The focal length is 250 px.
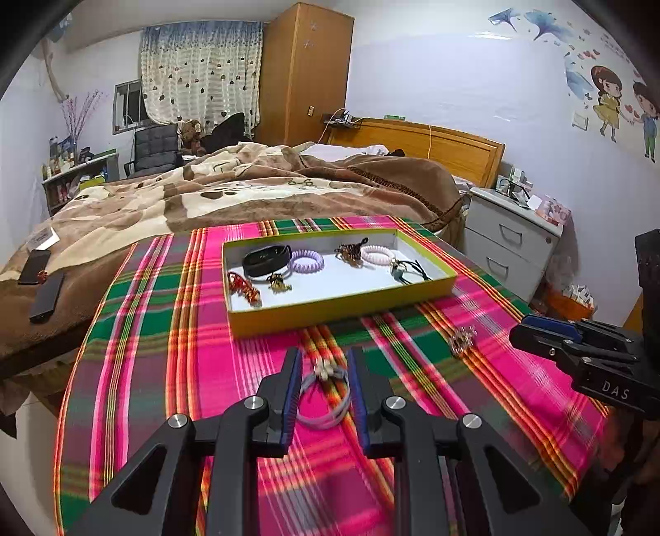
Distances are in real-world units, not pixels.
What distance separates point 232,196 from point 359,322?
682 millimetres

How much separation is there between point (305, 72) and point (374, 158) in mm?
1266

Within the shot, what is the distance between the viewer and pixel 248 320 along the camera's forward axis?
214 millimetres

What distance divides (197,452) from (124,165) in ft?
8.526

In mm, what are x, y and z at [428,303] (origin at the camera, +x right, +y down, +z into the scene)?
(125, 19, 297)

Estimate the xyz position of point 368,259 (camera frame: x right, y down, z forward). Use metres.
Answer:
(0.061, -0.042, 0.363)

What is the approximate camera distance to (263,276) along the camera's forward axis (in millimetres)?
311

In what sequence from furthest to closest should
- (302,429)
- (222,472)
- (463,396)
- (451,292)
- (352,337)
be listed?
(451,292) → (352,337) → (463,396) → (302,429) → (222,472)

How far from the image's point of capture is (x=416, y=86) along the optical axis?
1.219 m

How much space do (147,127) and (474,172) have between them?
2.719 meters

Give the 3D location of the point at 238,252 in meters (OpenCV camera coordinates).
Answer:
(-0.120, -0.049, 0.326)

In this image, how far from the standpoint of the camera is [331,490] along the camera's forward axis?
0.124 m

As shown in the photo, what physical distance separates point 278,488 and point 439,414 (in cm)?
13.6

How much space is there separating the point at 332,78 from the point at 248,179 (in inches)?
59.27

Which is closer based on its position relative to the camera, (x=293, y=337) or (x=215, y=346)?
(x=215, y=346)

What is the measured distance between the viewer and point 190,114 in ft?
5.818

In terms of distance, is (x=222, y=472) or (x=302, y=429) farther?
(x=302, y=429)

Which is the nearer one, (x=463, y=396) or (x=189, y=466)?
(x=189, y=466)

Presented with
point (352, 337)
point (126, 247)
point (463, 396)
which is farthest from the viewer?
point (126, 247)

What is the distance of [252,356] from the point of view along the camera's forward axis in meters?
0.210

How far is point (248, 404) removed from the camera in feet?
0.242

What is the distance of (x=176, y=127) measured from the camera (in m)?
1.702

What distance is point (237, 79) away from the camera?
1.796 metres
